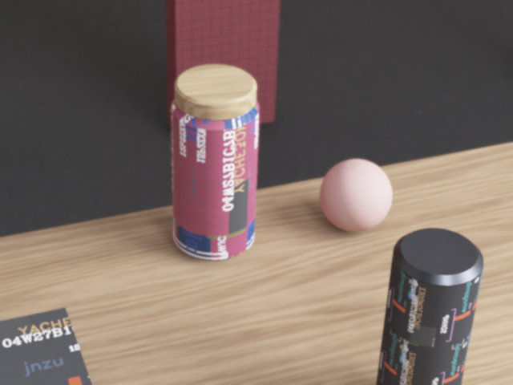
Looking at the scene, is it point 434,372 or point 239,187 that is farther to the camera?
point 239,187

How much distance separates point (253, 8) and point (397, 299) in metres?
1.912

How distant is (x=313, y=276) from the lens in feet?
2.778

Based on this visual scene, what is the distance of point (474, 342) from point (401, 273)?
6.66 inches

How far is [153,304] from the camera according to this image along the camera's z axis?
0.815 m

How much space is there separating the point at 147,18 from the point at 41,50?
0.334 m

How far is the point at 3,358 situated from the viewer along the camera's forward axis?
74.5 centimetres

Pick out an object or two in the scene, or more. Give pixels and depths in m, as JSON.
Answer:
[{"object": "ball", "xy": [355, 195], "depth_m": 0.857}]

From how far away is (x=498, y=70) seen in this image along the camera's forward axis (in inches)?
116.43

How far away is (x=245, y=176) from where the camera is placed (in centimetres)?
81.8

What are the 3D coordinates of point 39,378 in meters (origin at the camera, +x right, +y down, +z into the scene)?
(-0.140, 0.121, 0.730)

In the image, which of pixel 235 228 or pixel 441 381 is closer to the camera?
pixel 441 381

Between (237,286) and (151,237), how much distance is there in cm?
8.9

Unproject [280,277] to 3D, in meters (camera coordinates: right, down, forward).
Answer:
(0.018, 0.063, 0.845)

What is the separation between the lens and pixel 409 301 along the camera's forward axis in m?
0.654

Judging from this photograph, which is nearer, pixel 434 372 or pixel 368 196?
pixel 434 372

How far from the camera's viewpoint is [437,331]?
65.9 centimetres

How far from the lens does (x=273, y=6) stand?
252.7 cm
